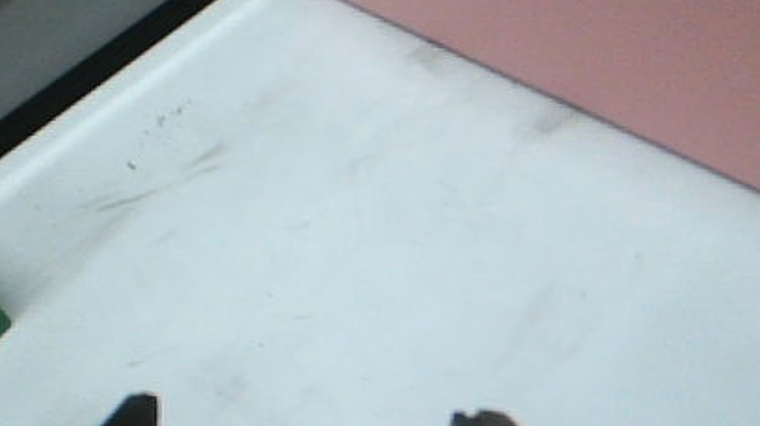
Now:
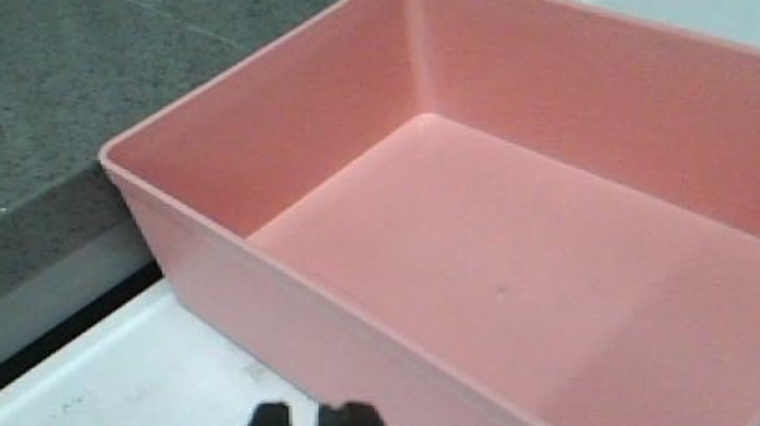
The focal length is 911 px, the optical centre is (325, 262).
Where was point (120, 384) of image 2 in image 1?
[233, 88]
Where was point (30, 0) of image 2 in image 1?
out of view
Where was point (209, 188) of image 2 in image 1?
out of view
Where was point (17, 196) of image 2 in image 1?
out of view
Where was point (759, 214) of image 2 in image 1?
out of view
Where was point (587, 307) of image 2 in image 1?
out of view
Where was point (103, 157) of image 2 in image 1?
out of view
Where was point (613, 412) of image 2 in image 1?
out of view
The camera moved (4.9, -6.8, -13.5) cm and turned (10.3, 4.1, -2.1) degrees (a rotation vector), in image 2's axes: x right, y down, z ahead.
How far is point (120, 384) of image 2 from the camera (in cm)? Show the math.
Same point in image 1: (233, 88)
Lens distortion: small
With the camera's turn undone = (233, 88) rotated by (-10.3, -4.1, 2.1) degrees = (172, 249)
Parallax in y = 249 − 384 = -135 px
Pixels from centre = 249 − 262 = -13 px
Depth = (focal length × move down − pixels from centre × move ahead) / parallax = (911 × (-6.8) − (-13) × (-13.5)) / (-135) = (-6194.8 − 175.5) / (-135) = -6370.3 / (-135) = 47.2 cm
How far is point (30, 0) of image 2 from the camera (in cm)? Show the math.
Same point in image 1: out of view, so can't triangulate
Estimated depth ≈ 62.5 cm
